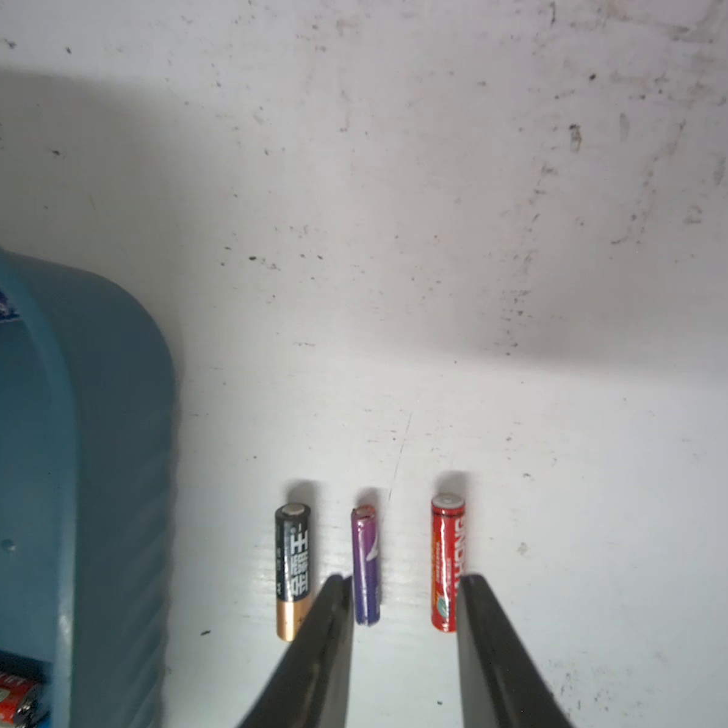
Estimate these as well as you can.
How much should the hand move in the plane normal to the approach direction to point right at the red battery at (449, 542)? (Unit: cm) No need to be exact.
Right 2 centimeters and down 4 centimeters.
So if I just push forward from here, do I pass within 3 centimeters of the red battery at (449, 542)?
No.
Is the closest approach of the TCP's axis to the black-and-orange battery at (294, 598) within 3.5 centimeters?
No.
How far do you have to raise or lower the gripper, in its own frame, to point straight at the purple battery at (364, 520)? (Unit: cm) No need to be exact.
Down 3 centimeters.
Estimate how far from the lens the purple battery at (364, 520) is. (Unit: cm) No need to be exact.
Approximately 16 centimeters.
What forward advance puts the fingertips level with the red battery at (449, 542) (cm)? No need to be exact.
Approximately 5 centimeters.
